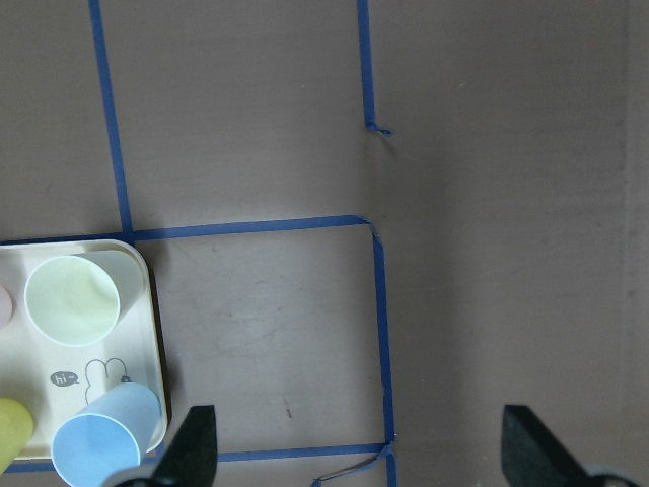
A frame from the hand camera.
How far into the scene is the spot at 95,309, counting from the camera? Tell me briefly. -> I'd say 46.7 centimetres.
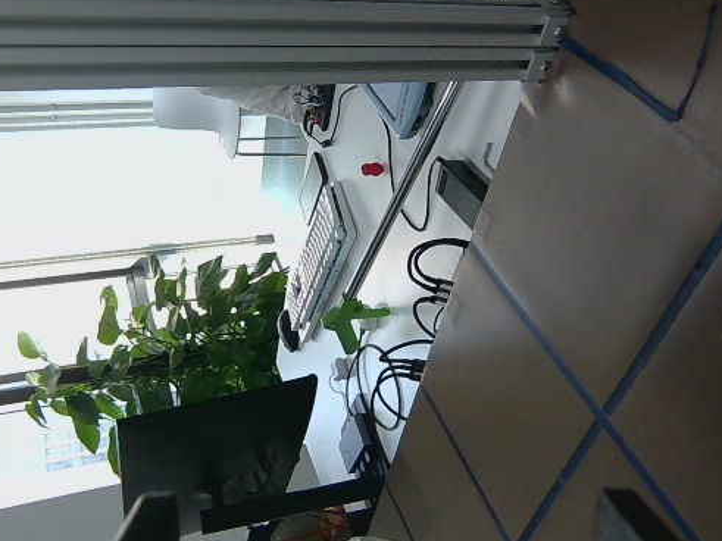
How far into the scene is the spot at 613,362, counting from the camera? Tell me briefly. -> I'd say 57.2 centimetres.
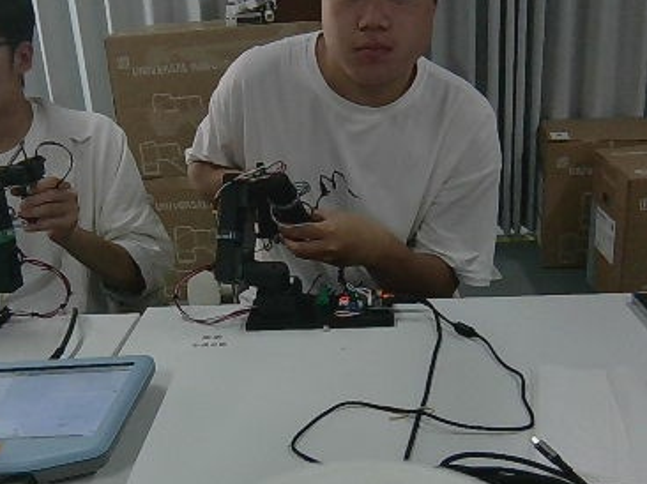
How far into the scene is the spot at 372,16, counting from the camera? Tell me briefly. -> I'd say 118.4 centimetres.
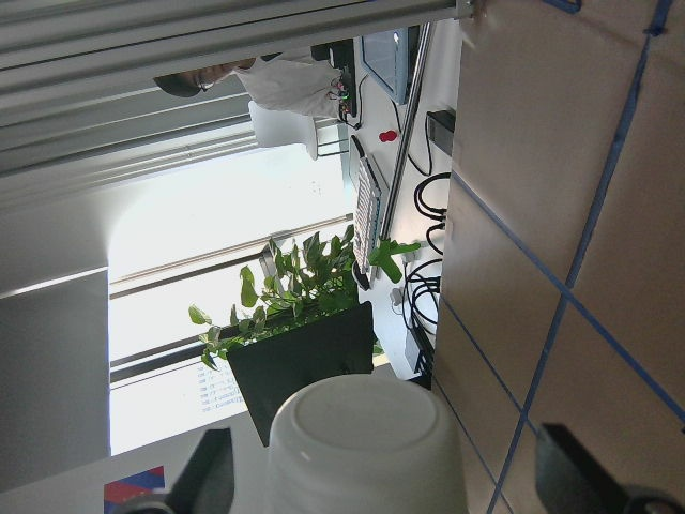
How far into the scene is the spot at 401,345, counting from the camera? Tell me briefly. -> I'd say 142.0 centimetres.
